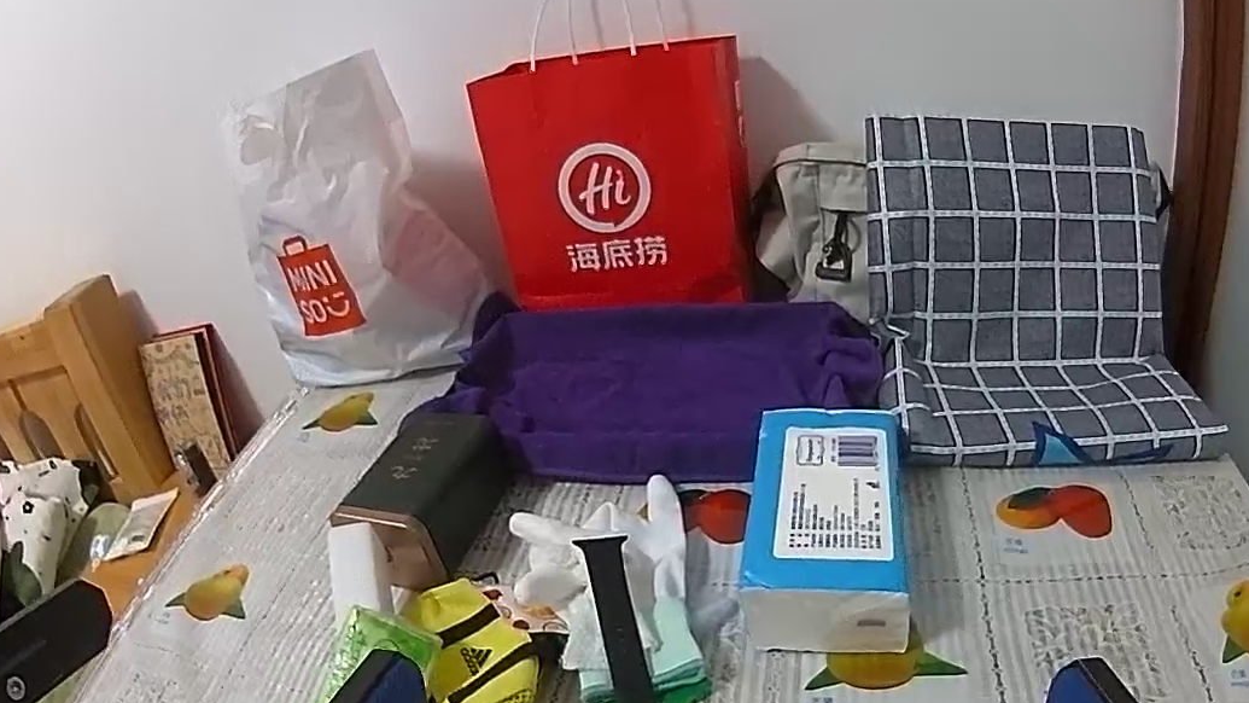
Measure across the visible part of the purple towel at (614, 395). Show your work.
Physical size ≈ 36.3 cm
Opposite edges: (439, 399), (876, 390)
Apparent size = √((876 - 439)² + (399 - 390)²) = 437 px
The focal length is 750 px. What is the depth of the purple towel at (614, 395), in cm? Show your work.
Depth = focal length · physical size / apparent size = 750 · 36.3 / 437 = 62.3 cm
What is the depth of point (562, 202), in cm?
64.4
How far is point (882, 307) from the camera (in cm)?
59.5
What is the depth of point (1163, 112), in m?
0.65
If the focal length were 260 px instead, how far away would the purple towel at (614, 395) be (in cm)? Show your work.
Depth = focal length · physical size / apparent size = 260 · 36.3 / 437 = 21.6 cm
